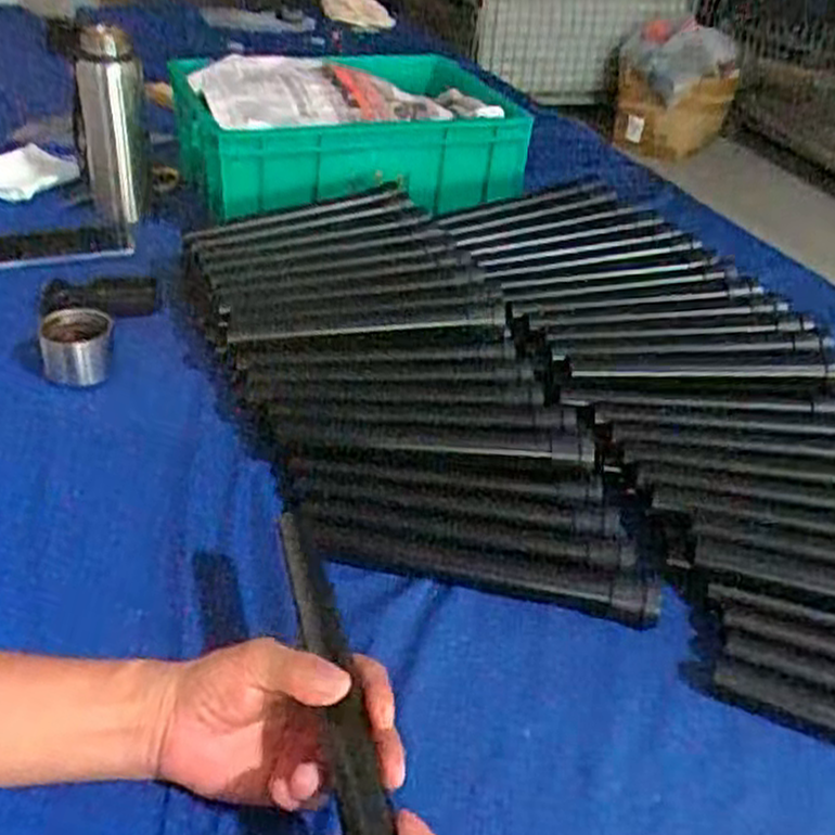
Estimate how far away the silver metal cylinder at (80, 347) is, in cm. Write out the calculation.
Edges: (75, 307), (75, 388)
Real span ≈ 7.1 cm
Apparent span = 388 - 307 = 81 px
Focal length ≈ 870 px
Distance from the camera = focal length · real span / apparent span = 870 · 7.1 / 81 = 76.3 cm
